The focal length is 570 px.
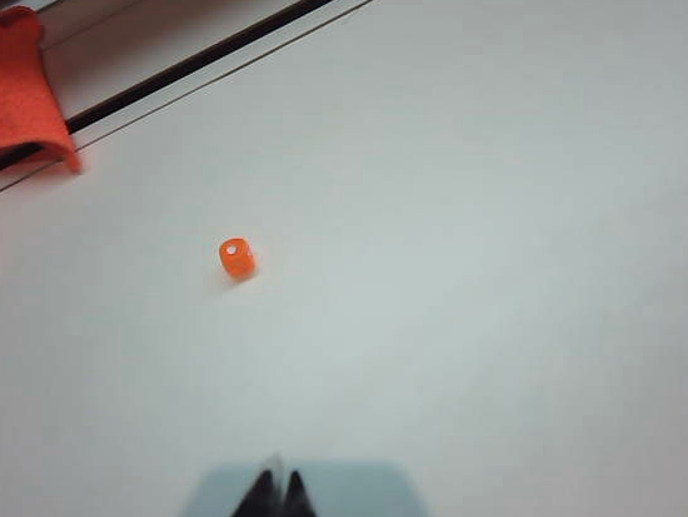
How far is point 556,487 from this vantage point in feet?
0.590

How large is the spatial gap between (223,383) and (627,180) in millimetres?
179

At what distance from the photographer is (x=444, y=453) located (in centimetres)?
19.2

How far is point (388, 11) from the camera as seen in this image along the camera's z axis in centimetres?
31.3

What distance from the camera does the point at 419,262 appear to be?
0.231 m

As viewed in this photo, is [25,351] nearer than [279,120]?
Yes

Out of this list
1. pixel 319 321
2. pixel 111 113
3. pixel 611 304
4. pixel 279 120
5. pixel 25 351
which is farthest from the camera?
pixel 111 113

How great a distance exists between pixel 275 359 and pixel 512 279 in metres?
0.097

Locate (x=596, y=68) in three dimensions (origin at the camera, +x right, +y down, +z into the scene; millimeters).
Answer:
(114, -86, 263)

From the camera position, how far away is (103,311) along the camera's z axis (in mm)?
251

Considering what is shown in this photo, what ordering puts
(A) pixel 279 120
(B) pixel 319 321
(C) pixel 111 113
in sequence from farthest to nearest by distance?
(C) pixel 111 113, (A) pixel 279 120, (B) pixel 319 321

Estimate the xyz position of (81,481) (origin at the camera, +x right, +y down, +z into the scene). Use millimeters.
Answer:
(-99, 84, 213)

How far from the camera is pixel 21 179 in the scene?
0.307m

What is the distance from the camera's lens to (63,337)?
0.248 m

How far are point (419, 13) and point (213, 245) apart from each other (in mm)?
167

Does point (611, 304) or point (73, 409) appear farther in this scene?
point (73, 409)

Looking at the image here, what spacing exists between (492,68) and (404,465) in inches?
7.42

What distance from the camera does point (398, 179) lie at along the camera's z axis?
0.254 m

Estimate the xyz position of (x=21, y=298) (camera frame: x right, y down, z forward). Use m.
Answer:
(-0.151, 0.019, 0.264)

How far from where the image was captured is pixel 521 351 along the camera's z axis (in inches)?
8.04

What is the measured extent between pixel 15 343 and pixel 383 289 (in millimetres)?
166

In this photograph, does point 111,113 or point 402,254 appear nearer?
point 402,254

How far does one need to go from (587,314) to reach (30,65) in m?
0.320
